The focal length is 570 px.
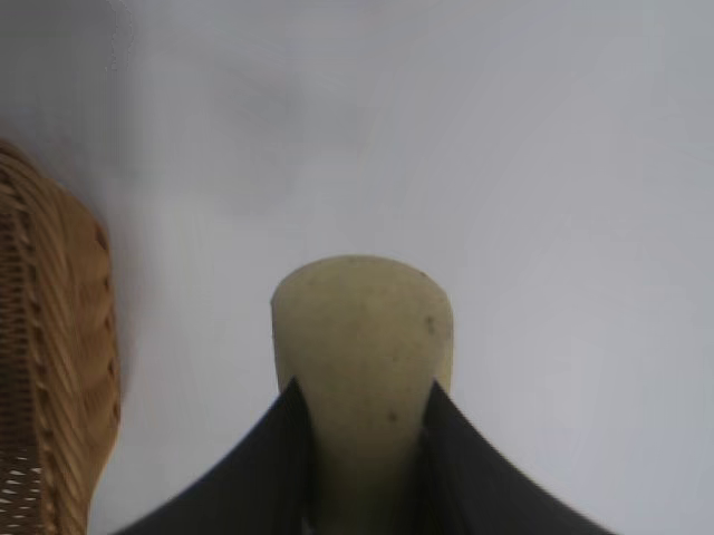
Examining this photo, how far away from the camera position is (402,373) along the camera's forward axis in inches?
3.94

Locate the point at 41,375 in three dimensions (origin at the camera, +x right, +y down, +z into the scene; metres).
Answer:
(-0.115, 0.043, 0.208)

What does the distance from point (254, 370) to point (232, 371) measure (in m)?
0.012

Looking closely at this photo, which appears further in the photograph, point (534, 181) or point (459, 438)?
point (534, 181)

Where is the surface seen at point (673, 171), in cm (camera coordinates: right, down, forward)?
(15.1, -4.1, 27.9)

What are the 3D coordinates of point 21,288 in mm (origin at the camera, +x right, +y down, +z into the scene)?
(-119, 12, 204)

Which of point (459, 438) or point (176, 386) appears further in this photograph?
point (176, 386)

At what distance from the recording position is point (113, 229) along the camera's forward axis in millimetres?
297

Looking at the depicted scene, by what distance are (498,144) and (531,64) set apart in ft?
0.134

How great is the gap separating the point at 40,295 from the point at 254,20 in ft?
0.536

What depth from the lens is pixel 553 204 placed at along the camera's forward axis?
28.2cm

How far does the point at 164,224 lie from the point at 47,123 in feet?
0.255

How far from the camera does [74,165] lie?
0.295m

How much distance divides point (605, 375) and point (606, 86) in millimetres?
142

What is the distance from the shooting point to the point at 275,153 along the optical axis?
0.945 feet

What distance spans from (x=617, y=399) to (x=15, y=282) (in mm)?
273

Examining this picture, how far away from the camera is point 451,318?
0.952ft

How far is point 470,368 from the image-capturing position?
0.293m

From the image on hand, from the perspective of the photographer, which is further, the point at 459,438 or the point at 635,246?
the point at 635,246

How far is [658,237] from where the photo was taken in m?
0.282

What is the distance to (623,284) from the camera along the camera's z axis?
285 millimetres
